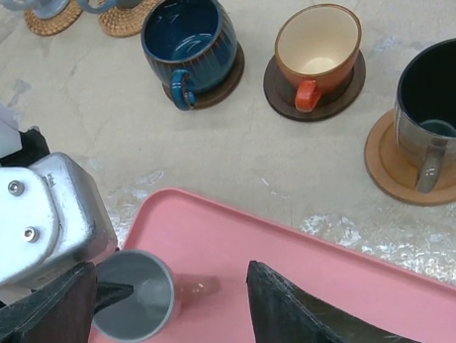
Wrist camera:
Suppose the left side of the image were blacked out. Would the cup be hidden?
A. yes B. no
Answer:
B
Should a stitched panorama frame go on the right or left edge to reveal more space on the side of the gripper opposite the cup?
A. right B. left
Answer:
B
